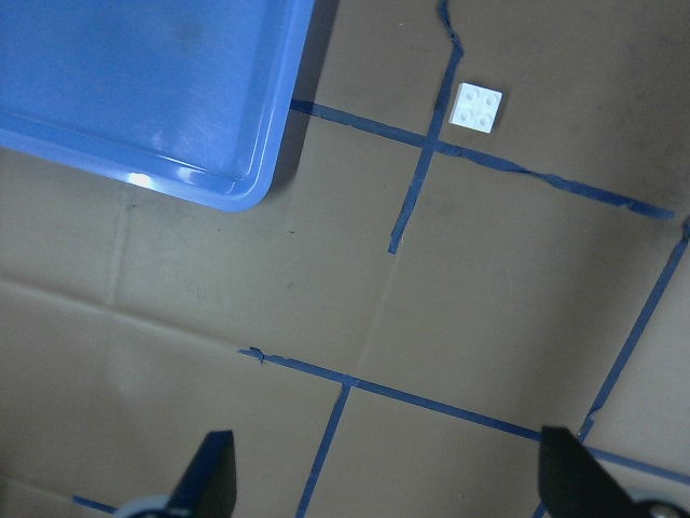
Is the blue tray located at 162,96 left or right of the robot hand? Reply in plain English.
Answer: Left, no doubt.
how far ahead of the gripper tips is the blue tray located at 162,96 along its axis
Reply in plain English.
Answer: About 28.4cm, forward only.
